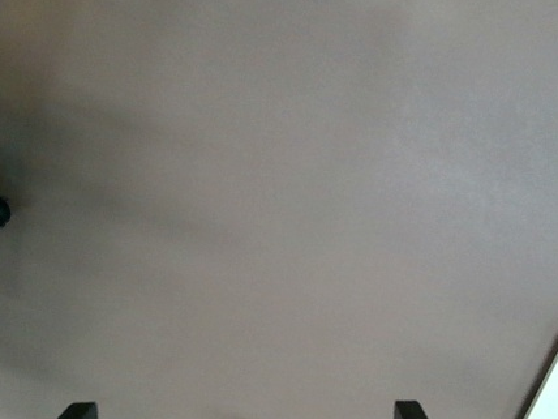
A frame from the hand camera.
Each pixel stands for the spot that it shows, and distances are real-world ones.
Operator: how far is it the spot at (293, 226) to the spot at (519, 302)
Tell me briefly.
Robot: ~9.8in
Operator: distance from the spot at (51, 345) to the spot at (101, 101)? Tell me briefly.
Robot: About 10.5in, straight-line.
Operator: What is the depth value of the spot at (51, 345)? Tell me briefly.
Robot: 21.9in, roughly.
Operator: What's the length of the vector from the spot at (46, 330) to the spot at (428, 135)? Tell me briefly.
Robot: Approximately 17.8in.
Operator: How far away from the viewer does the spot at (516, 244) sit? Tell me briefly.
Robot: Its depth is about 19.9in.
